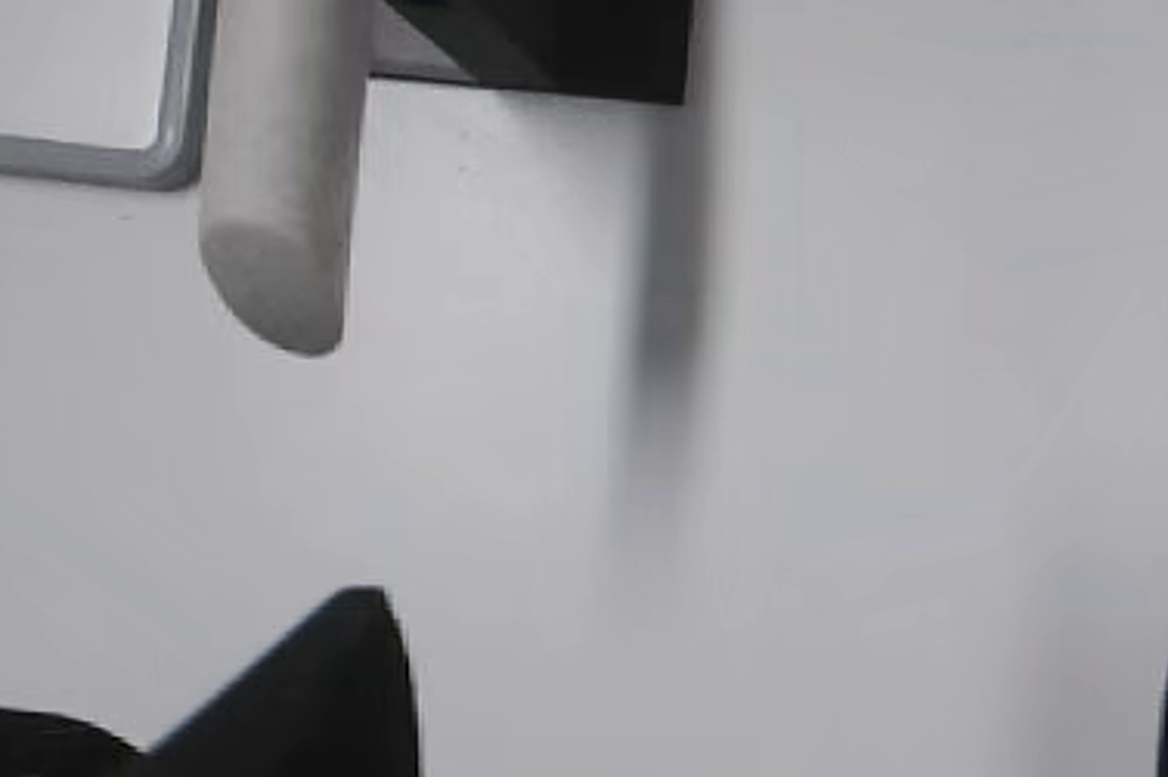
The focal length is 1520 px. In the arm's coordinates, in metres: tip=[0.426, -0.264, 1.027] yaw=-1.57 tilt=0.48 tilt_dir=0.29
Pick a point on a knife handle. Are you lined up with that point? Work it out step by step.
Knife handle: at (295, 38)
Where the gripper would land: (923, 518)
Gap right in the picture ≈ -0.085 m
Gap up in the picture ≈ 0.079 m
Picture right, in the arm's axes = (cos(yaw), sin(yaw)) = (cos(-1.57), sin(-1.57)) = (0.001, -1.000)
Picture up, in the arm's axes = (-sin(yaw), cos(yaw)) = (1.000, 0.001)
Move = gap right * picture right + gap up * picture up = -0.085 * (0.001, -1.000) + 0.079 * (1.000, 0.001) = (0.079, 0.085) m
Target = tip + move = (0.426, -0.264) + (0.079, 0.085) = (0.505, -0.179) m
Length of the move = sqrt(0.079^2 + 0.085^2) = 0.116 m
Lined up (within 0.02 m)? 0.116 >= 0.02, so no
